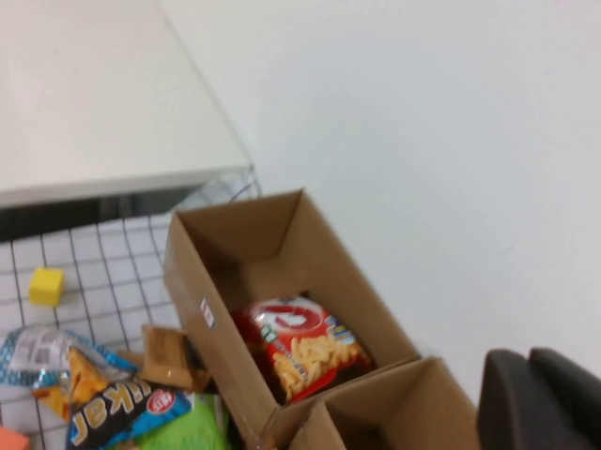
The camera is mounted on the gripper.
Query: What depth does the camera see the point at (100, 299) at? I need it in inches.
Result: From where the picture was taken, the point at (100, 299) is about 31.9 inches away.
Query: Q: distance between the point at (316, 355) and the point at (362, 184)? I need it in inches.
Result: The real-world distance between the point at (316, 355) and the point at (362, 184) is approximately 9.5 inches.
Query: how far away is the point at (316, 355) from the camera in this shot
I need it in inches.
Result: The distance from the camera to the point at (316, 355) is 28.4 inches.
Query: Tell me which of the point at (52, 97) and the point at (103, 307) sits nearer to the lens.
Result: From the camera's viewpoint, the closer of the point at (52, 97) and the point at (103, 307) is the point at (103, 307).
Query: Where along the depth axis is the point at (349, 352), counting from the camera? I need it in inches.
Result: The camera sees the point at (349, 352) at a depth of 29.4 inches.
